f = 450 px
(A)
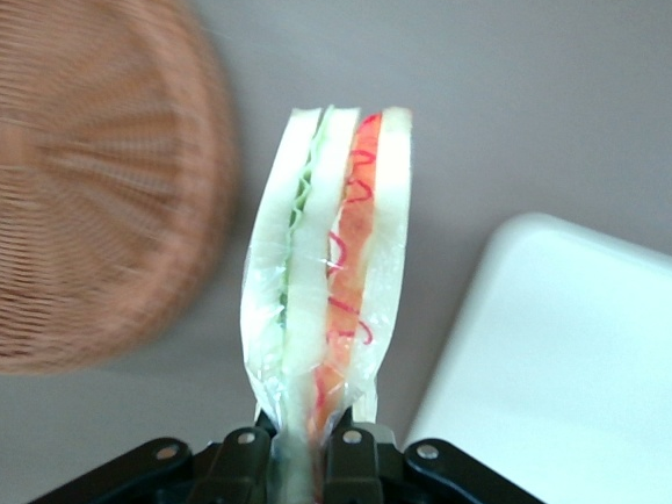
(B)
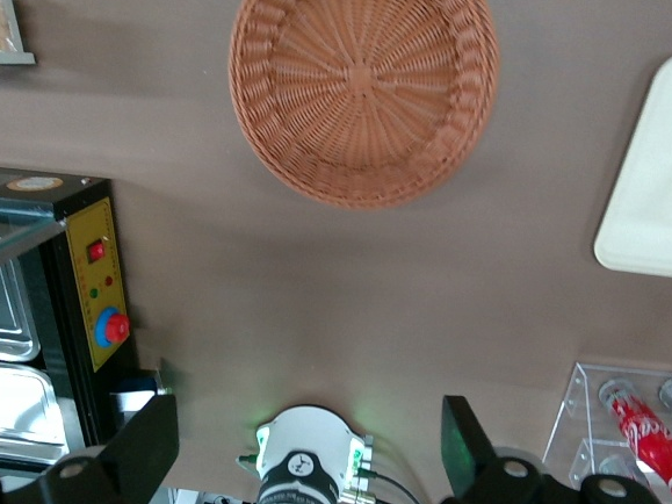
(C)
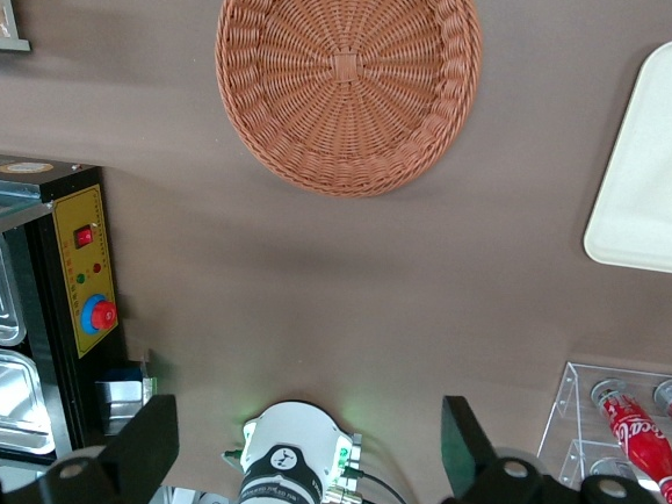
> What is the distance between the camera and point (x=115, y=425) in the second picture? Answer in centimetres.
roughly 72.3 cm
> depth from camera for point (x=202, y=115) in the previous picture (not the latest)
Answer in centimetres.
roughly 58.2 cm
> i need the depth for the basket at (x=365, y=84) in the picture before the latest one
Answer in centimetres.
roughly 53.8 cm
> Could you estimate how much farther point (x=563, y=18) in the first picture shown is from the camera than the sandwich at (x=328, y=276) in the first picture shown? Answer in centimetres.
roughly 15.1 cm
